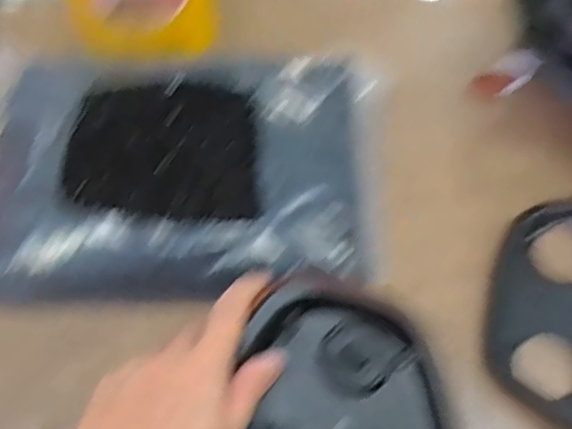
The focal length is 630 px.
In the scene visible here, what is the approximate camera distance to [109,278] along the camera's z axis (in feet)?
1.391

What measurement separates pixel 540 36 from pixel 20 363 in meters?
0.442

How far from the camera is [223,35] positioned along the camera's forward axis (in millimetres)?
565

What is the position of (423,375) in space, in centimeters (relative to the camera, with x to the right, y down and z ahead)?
(8.3, 9.7, 37.5)

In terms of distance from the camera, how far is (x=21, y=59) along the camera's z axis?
525 mm

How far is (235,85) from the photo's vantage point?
477 mm

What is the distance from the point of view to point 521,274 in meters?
0.461

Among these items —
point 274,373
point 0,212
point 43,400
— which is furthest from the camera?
point 0,212

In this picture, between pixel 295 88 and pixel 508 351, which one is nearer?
pixel 508 351

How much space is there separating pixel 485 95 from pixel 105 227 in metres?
0.327

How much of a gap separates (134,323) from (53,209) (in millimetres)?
96

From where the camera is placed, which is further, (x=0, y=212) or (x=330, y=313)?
(x=0, y=212)

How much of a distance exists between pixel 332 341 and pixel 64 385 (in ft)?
0.584

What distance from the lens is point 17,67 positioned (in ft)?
1.709

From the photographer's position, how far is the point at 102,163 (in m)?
0.449

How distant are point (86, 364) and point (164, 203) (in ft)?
0.390

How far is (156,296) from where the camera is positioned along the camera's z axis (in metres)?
0.423

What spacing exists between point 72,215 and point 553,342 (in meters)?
0.349

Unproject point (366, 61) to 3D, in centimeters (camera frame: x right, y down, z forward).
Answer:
(6.7, -12.6, 52.1)

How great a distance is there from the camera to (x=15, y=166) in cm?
46.7

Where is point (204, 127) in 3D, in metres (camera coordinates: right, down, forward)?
(-0.060, -0.064, 0.464)

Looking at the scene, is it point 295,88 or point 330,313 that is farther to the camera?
point 295,88

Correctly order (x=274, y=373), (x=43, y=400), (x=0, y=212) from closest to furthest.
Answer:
(x=274, y=373) < (x=43, y=400) < (x=0, y=212)
